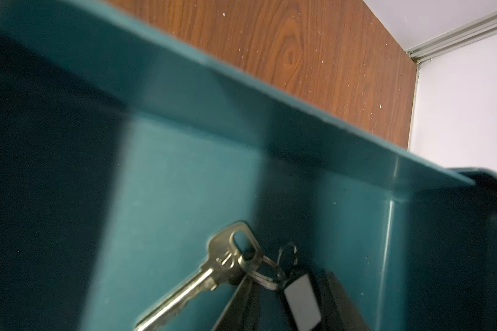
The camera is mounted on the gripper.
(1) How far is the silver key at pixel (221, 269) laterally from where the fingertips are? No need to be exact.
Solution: Left by 3cm
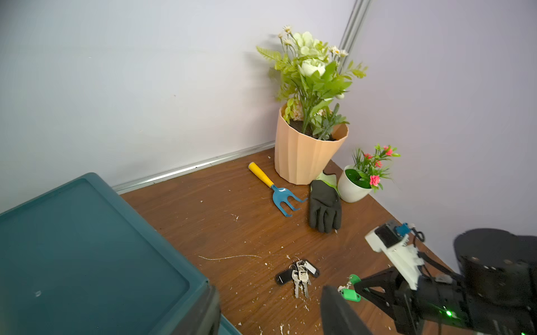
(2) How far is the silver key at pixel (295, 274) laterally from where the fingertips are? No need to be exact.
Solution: Right by 6cm
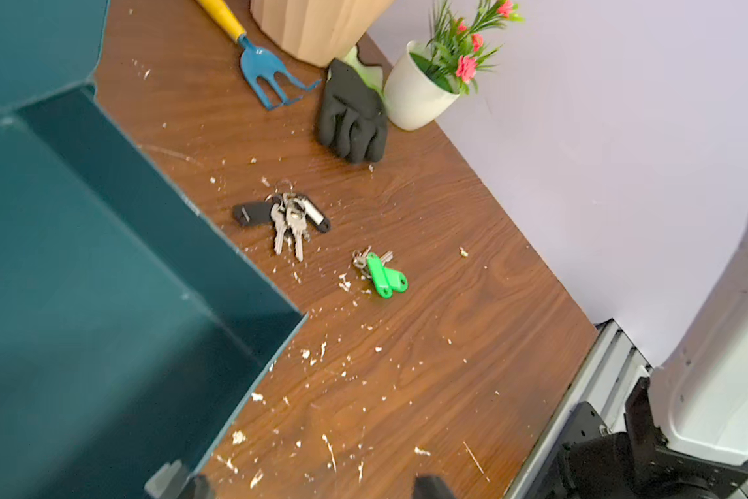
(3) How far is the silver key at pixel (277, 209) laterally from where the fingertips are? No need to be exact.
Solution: Left by 3cm
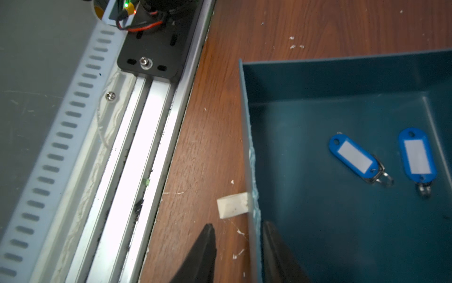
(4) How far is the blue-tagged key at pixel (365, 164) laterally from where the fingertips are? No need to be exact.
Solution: Right by 12cm
